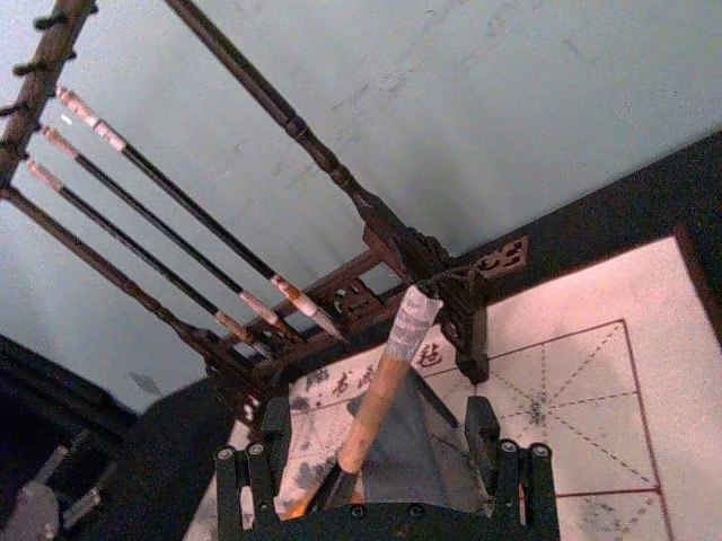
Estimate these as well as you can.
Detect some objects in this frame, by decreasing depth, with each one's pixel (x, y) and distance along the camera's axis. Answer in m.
1. dark wooden brush rack: [364, 317], 0.360 m
2. white calligraphy practice mat: [615, 365], 0.241 m

